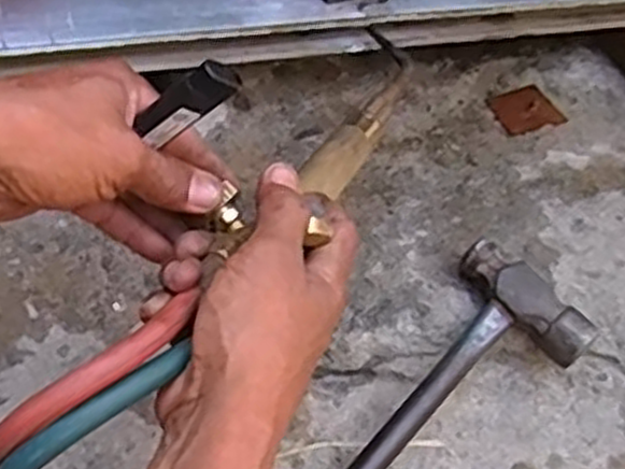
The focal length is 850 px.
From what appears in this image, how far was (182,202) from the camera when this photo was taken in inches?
16.05

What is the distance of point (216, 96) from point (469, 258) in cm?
28.4

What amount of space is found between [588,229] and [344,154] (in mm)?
257

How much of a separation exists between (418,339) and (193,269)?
277 millimetres

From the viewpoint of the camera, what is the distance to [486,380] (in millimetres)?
619

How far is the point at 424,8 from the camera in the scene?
2.258 ft

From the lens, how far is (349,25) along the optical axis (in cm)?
67.7

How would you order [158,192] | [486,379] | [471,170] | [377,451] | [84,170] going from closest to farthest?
[84,170]
[158,192]
[377,451]
[486,379]
[471,170]

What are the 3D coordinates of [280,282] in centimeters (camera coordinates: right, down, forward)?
(-1.4, 2.0, 35.8)

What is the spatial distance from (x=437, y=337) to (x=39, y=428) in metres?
0.346

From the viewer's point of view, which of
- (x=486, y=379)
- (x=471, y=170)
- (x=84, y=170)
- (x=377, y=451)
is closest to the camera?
(x=84, y=170)

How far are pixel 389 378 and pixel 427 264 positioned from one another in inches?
3.55

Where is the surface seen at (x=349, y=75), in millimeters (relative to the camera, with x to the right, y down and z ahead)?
(32, -139, 751)

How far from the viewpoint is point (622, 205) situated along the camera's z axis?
685 mm

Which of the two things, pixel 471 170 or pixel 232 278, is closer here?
pixel 232 278

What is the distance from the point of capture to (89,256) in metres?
0.663

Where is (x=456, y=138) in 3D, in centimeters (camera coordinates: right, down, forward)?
(12.3, -8.2, 72.8)

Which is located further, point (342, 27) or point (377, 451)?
point (342, 27)

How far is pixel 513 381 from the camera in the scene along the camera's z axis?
0.620 m

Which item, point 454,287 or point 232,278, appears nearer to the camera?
point 232,278

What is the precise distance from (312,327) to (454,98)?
438 mm

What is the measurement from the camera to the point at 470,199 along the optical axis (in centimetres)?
68.0

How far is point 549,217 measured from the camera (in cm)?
67.2
